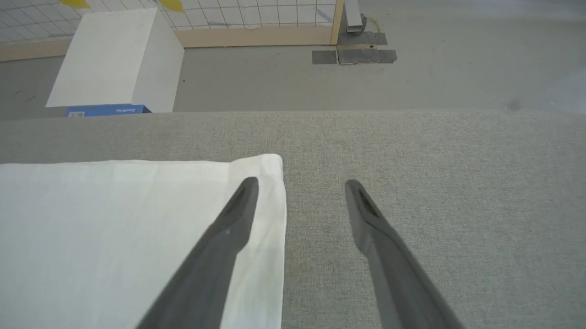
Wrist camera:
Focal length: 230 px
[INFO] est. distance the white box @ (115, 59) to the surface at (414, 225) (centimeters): 68.2
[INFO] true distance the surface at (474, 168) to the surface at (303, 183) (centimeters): 15.1
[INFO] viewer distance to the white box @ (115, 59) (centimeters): 51.2
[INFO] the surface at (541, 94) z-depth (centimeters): 60.1
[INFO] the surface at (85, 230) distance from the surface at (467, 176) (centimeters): 32.8
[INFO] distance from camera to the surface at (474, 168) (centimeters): 19.4
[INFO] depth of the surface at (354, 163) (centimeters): 19.7
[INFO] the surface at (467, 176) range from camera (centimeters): 19.1
